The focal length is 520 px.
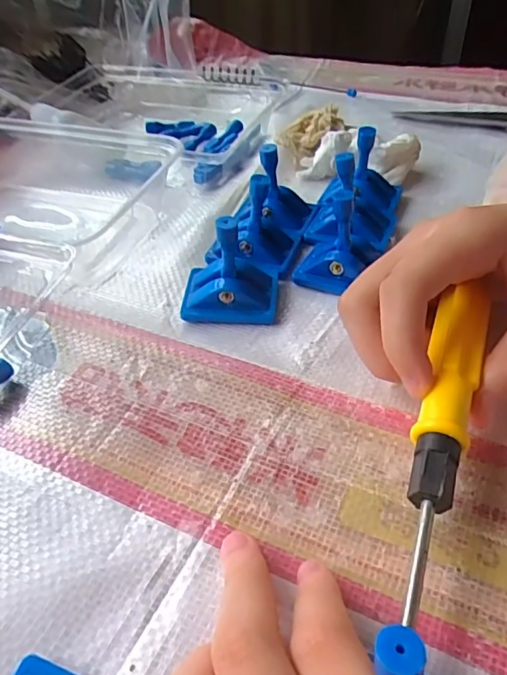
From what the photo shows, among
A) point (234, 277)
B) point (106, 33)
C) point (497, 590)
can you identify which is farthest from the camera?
point (106, 33)

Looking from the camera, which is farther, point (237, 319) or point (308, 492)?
point (237, 319)

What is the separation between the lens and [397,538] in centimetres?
16.1

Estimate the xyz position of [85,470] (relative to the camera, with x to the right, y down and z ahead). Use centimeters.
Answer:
(-6.0, 4.8, 18.6)

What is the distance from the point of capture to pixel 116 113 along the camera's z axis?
0.432m

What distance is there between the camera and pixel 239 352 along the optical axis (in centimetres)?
22.5

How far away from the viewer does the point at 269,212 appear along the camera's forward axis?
0.287 meters

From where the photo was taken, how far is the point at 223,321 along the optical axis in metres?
0.239

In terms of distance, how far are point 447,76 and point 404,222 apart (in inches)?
9.67

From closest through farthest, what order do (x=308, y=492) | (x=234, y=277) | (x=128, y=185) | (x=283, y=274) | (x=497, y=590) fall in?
(x=497, y=590) < (x=308, y=492) < (x=234, y=277) < (x=283, y=274) < (x=128, y=185)

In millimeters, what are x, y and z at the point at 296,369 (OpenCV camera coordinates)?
(18, 13, 214)

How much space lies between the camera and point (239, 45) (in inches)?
20.74

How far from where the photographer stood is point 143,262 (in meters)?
0.281

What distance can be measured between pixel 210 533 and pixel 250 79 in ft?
1.392

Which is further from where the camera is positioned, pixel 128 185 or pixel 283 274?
pixel 128 185

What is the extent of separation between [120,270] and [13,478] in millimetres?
127

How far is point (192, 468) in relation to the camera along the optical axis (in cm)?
18.4

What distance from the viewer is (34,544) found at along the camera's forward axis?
0.167 m

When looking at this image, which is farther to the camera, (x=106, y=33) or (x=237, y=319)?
(x=106, y=33)

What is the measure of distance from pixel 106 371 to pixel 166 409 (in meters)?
0.036

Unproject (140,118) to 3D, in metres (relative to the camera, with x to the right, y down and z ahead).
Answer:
(-0.092, -0.178, 0.420)

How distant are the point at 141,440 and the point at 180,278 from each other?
0.100 metres

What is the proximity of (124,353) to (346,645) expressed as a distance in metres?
0.149
